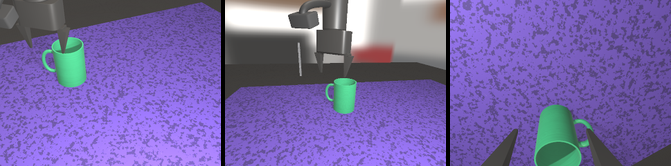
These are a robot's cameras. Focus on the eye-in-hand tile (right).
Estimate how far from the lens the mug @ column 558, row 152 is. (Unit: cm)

about 30.7 cm

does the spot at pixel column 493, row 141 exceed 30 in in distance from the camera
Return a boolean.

false

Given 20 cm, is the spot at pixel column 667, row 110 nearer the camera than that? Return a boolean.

false

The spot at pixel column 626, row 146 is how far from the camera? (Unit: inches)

about 15.8 in

